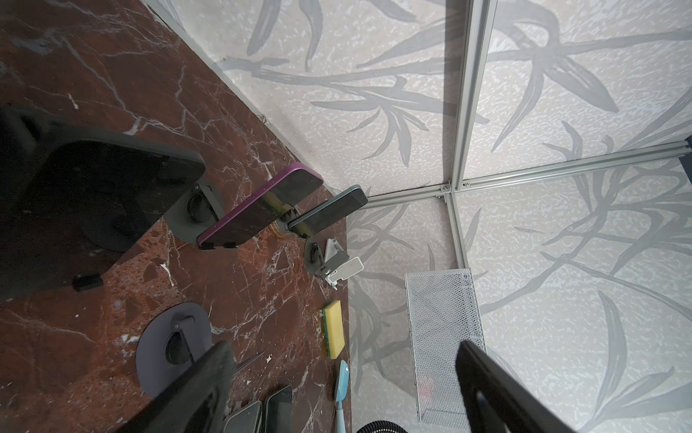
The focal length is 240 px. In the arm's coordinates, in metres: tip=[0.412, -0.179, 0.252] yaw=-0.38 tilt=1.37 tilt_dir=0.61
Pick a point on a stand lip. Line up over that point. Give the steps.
Stand lip: pixel (87, 282)
Where the gripper would land: (11, 359)
Offset right in the image ≈ 0.010 m
Offset up in the image ≈ 0.048 m
Image right, in the arm's axes = (cos(yaw), sin(yaw)) = (cos(-0.38), sin(-0.38)) = (0.929, -0.371)
Image up, in the arm's axes = (-sin(yaw), cos(yaw)) = (0.371, 0.929)
Move = offset right × image right + offset up × image up = 0.010 × (0.929, -0.371) + 0.048 × (0.371, 0.929) = (0.027, 0.041) m
Goal = tip + move = (0.412, -0.179) + (0.027, 0.041) = (0.439, -0.138) m
Length of the move = √(0.027² + 0.041²) = 0.049 m
Lined up to begin with (within 0.02 m)? 0.049 ≥ 0.02, so no
